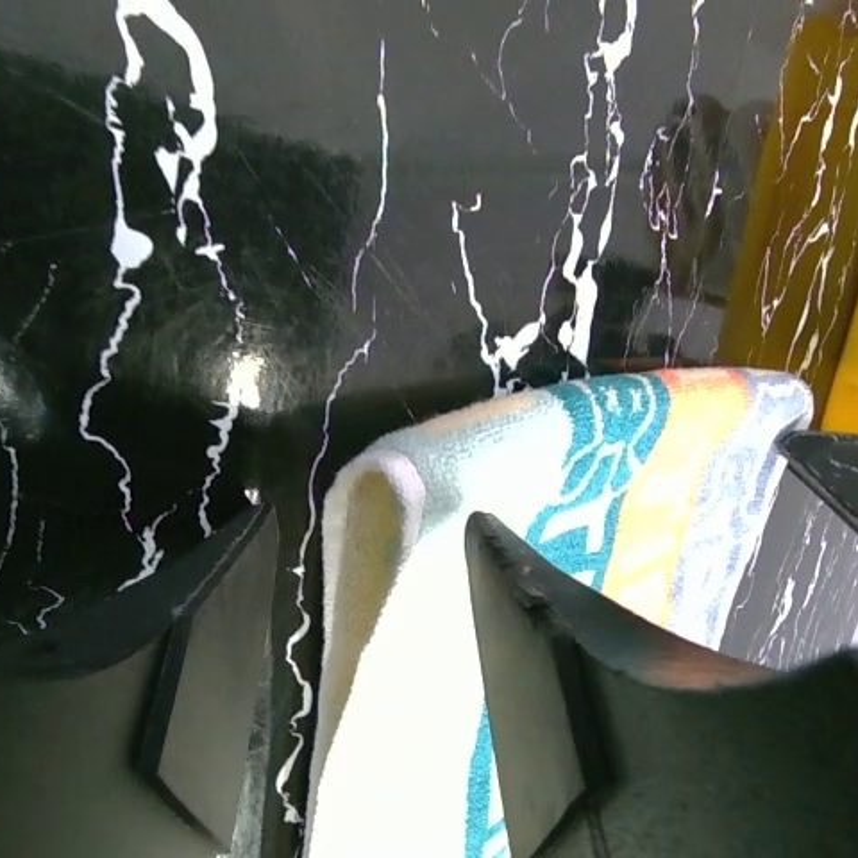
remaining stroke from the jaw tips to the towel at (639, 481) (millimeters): 65
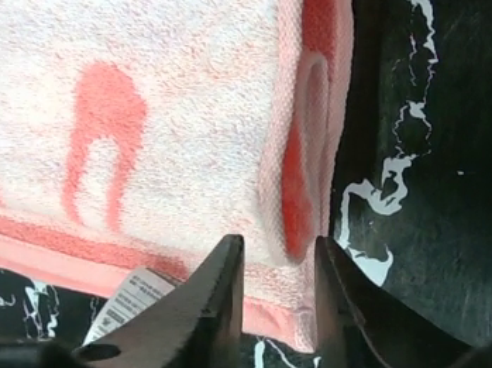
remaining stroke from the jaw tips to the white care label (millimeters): 22
